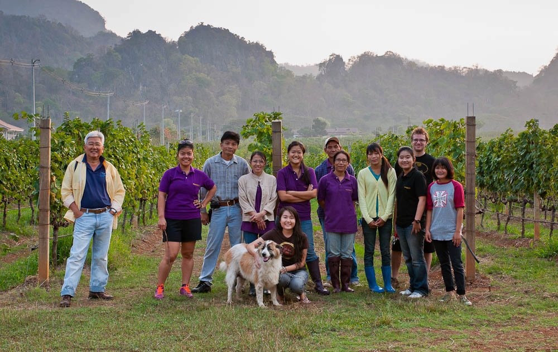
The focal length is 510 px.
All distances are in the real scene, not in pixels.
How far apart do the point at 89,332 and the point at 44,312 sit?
0.90m

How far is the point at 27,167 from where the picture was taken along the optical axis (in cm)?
1359

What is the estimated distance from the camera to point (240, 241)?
5.95 metres

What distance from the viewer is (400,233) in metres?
5.49

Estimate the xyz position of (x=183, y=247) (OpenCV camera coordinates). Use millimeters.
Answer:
(-1084, 815, 5719)

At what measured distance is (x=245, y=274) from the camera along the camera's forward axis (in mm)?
5258

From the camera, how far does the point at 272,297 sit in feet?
17.0

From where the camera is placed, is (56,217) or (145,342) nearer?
(145,342)

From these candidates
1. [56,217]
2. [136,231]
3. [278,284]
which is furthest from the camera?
[136,231]

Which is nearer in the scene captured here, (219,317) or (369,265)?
(219,317)

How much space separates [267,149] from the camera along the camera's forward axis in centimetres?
741

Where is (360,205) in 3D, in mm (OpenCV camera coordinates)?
(905, 323, 5629)

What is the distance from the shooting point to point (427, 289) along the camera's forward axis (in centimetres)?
535

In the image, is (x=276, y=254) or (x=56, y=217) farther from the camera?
(x=56, y=217)

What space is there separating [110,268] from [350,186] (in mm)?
3767

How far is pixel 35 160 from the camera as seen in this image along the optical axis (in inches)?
324

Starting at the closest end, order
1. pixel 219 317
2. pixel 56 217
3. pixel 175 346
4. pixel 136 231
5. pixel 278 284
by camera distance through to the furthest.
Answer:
pixel 175 346, pixel 219 317, pixel 278 284, pixel 56 217, pixel 136 231

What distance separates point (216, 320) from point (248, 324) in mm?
314

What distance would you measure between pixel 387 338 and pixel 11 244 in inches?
337

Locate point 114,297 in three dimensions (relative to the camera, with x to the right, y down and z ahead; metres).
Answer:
(-1.85, 1.37, 5.67)

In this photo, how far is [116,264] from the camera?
737 centimetres

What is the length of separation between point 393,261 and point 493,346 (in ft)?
7.72

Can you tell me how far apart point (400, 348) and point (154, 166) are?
10596mm
